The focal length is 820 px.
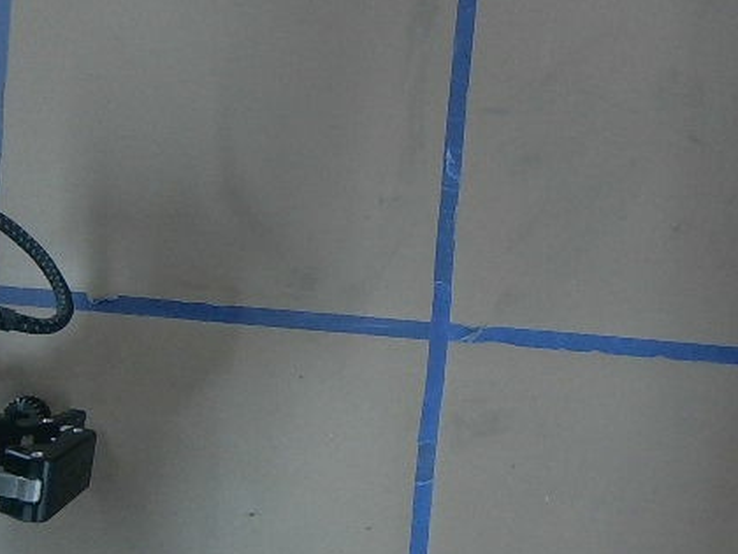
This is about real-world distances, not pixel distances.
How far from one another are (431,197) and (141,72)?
0.545 ft

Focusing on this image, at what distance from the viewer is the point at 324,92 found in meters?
0.441

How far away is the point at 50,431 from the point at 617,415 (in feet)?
0.964

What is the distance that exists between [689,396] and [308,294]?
0.217 meters

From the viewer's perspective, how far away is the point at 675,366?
1.448ft

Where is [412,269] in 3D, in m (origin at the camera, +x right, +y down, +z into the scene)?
(0.023, -0.004, 0.443)

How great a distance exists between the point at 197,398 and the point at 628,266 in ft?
0.804

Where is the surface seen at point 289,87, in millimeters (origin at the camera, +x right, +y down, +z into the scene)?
(-42, -100, 441)

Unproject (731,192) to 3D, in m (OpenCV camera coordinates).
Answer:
(0.197, -0.046, 0.438)

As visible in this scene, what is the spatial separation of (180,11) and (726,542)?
41.5 centimetres

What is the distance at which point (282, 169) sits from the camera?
1.452 feet

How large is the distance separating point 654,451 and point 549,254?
125 millimetres

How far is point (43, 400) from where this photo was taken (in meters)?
0.449

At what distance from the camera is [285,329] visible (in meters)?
0.445

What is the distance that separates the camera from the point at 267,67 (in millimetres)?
441

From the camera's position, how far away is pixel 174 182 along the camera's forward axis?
444 millimetres

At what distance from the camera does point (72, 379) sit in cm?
44.8

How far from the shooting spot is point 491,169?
17.34 inches
